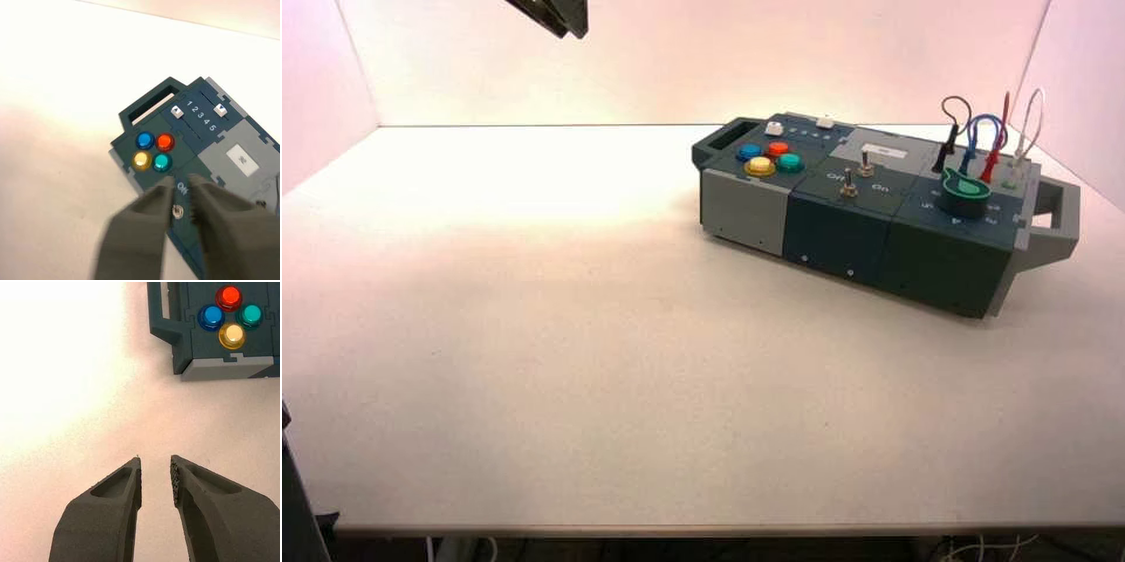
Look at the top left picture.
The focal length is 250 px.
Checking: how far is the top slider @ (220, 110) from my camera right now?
About 0.390 metres

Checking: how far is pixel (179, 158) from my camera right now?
About 0.392 metres

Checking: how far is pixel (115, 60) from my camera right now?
About 0.597 metres

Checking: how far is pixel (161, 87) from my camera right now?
About 0.445 metres

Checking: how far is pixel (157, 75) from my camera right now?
About 0.554 metres

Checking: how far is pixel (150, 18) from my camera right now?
About 0.614 metres

